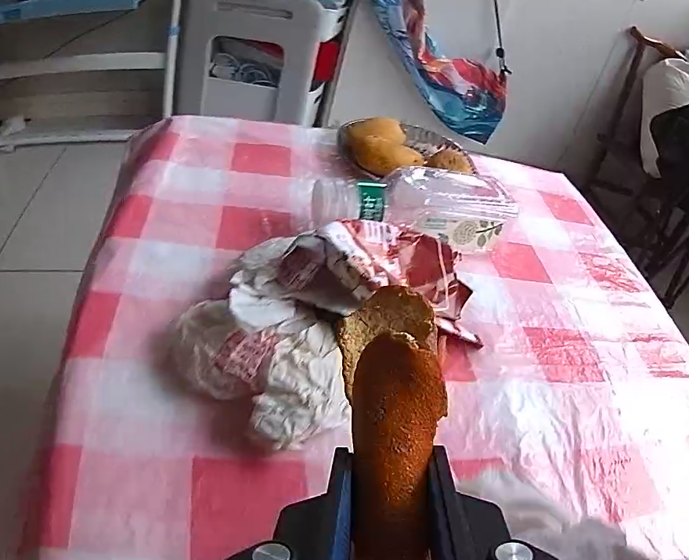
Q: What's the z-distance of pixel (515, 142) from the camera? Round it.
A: The camera is 144 cm from pixel (515, 142).
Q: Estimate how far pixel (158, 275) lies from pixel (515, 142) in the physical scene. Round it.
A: Estimated: 138 cm.
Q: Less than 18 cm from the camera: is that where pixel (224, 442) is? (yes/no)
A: no
